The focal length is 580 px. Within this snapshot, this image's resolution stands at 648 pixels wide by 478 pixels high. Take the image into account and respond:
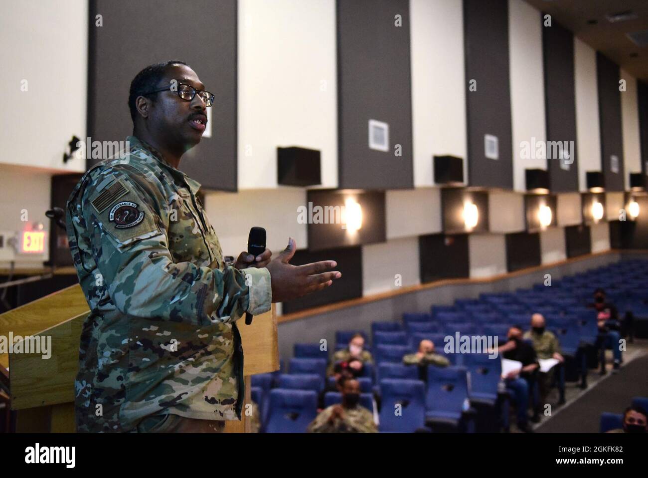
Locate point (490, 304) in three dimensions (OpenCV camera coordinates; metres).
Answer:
(3.02, 1.18, 10.42)

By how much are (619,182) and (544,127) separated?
6.31 metres

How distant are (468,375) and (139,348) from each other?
481 cm

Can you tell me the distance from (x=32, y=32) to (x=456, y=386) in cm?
443

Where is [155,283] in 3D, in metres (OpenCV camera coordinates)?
(-0.31, 0.08, 1.08)

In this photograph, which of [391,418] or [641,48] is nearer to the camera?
[391,418]

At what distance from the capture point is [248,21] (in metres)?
6.50

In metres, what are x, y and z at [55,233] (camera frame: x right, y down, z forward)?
(-2.22, -0.05, 4.76)

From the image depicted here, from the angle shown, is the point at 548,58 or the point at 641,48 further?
the point at 641,48

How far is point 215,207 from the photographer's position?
21.3 ft

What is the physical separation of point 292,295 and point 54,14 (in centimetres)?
423

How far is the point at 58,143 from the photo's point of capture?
4.46 m

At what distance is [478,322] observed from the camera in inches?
331

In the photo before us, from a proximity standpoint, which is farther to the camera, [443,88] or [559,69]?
[559,69]

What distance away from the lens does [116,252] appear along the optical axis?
1115mm

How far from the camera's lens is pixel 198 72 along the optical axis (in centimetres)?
556

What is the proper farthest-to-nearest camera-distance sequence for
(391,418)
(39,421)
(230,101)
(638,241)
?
1. (638,241)
2. (230,101)
3. (391,418)
4. (39,421)

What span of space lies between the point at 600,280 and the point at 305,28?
393 inches

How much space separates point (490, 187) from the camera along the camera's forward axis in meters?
11.5

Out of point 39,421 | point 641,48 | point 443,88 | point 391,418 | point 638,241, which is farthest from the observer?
point 638,241

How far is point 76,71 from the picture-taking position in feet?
15.1

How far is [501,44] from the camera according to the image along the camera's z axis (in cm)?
1209

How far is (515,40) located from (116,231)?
43.4 feet
